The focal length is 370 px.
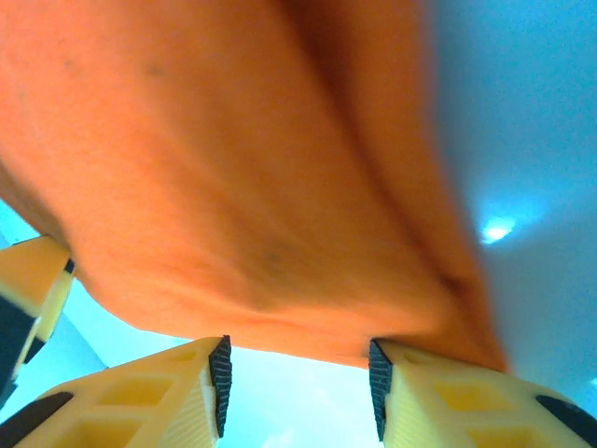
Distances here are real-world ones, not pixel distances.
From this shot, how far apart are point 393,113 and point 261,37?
0.027 metres

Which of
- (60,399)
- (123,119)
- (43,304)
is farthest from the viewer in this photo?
(43,304)

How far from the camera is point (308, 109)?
0.227 feet

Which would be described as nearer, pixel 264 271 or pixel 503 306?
pixel 503 306

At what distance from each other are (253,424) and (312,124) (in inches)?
8.51

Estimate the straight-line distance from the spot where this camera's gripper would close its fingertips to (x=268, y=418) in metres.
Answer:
0.131

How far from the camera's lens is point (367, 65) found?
2.37 inches

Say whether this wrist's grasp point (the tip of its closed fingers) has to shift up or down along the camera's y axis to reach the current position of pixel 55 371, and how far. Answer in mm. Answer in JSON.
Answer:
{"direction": "down", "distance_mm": 202}

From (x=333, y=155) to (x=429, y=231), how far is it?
2.4cm

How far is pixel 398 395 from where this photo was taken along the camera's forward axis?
2.88 inches

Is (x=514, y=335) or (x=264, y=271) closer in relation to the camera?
(x=514, y=335)

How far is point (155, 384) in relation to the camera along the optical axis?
0.071m

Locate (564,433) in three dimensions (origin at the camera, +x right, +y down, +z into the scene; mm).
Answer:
(39, 31, 53)

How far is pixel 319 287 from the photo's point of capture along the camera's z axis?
94mm

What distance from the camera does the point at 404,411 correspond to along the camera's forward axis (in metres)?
0.069

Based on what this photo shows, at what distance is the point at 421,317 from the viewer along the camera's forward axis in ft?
0.267

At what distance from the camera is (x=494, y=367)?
8.0 cm

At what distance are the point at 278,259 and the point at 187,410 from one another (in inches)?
1.69

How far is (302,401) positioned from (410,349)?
0.092 meters

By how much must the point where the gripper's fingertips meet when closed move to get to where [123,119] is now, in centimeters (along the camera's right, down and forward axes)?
(-5.0, -6.3, 0.7)

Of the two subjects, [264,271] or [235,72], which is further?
[264,271]

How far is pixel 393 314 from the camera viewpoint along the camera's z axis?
0.085 meters

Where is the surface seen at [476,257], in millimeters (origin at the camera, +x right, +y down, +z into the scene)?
(34, 6, 70)

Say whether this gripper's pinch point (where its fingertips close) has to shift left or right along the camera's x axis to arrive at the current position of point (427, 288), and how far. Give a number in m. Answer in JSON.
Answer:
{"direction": "right", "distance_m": 0.026}

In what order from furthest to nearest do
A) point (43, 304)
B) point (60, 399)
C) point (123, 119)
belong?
point (43, 304), point (123, 119), point (60, 399)

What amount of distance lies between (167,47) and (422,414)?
0.283ft

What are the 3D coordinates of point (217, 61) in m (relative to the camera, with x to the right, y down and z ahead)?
(-0.016, -0.033, 0.073)
